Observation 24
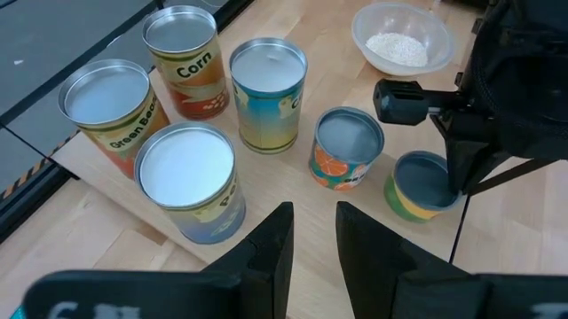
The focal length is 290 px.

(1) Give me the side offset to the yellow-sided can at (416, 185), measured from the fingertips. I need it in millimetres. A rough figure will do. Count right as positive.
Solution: +118
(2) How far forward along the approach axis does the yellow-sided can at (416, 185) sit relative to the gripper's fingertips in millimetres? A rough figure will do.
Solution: 162
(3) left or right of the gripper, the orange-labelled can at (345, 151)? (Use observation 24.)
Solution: right
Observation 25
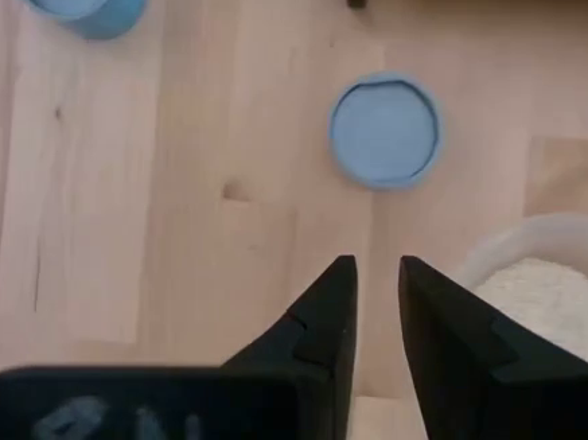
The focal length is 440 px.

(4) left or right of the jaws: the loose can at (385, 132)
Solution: right
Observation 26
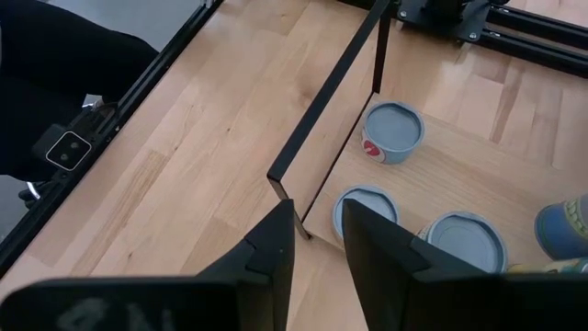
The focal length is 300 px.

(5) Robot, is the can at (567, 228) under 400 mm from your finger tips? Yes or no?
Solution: yes
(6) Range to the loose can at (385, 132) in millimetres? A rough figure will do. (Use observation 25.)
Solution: 244
